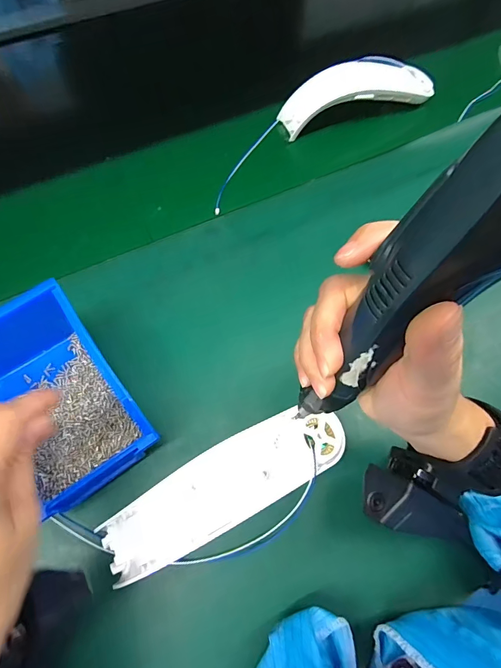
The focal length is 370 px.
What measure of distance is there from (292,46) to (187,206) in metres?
2.138

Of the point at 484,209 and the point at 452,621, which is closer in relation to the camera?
the point at 484,209

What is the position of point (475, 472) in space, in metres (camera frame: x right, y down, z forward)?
(0.124, 0.076, 0.202)

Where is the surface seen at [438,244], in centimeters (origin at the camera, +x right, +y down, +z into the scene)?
(6.1, -2.9, 11.8)

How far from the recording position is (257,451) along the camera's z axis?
0.276m

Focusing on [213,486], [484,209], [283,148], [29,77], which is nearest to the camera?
[484,209]

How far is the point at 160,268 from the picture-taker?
0.363 m

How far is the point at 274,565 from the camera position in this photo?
28.1 centimetres

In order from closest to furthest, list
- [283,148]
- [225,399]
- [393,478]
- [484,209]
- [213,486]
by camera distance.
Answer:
[484,209], [393,478], [213,486], [225,399], [283,148]

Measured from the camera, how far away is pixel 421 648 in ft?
0.671

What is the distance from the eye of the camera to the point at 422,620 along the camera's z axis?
0.748 ft

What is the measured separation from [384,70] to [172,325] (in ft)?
1.231

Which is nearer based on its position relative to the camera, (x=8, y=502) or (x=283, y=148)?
(x=8, y=502)

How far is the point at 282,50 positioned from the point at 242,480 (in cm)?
245.8

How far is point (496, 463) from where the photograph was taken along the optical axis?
19.6 cm

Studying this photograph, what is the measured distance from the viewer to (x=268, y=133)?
443mm

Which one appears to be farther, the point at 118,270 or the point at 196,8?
the point at 196,8

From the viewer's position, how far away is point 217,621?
268 mm

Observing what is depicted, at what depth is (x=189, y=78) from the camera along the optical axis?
1847 millimetres

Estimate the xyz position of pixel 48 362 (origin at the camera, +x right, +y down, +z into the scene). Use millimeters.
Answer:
(-178, 25, 322)

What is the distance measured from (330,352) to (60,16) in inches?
59.69

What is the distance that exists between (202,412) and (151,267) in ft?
0.496

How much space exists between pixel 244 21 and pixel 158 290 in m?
2.092
